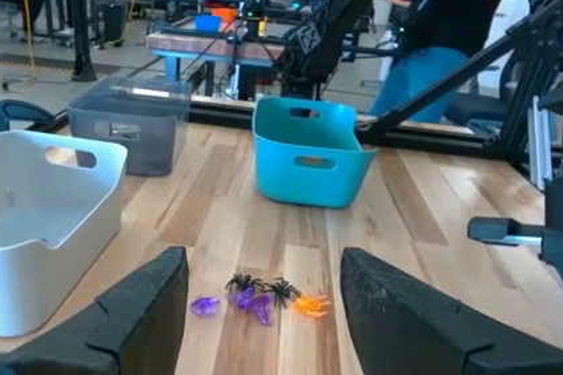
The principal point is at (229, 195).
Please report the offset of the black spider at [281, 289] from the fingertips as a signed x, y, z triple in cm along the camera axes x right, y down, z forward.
(3.5, 6.2, 26.3)
